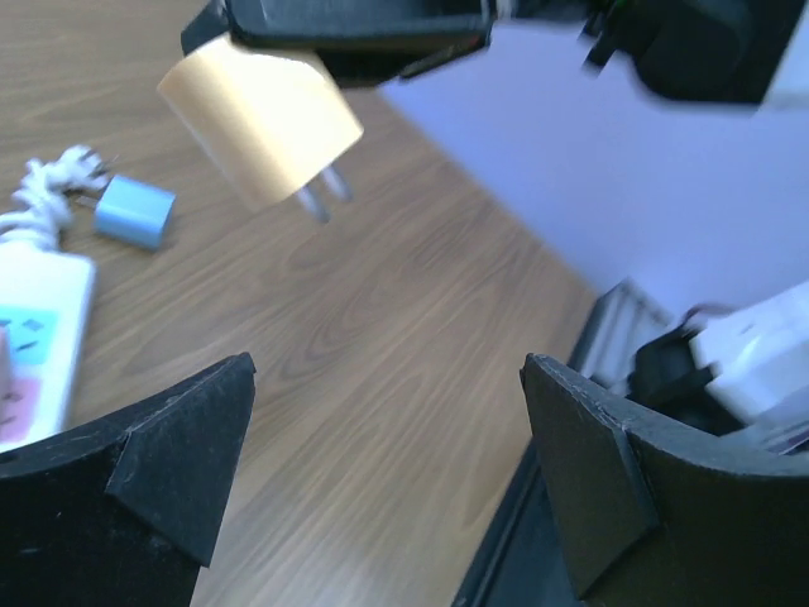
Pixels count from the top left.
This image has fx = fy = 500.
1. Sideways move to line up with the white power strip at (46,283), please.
left by 20.0 centimetres
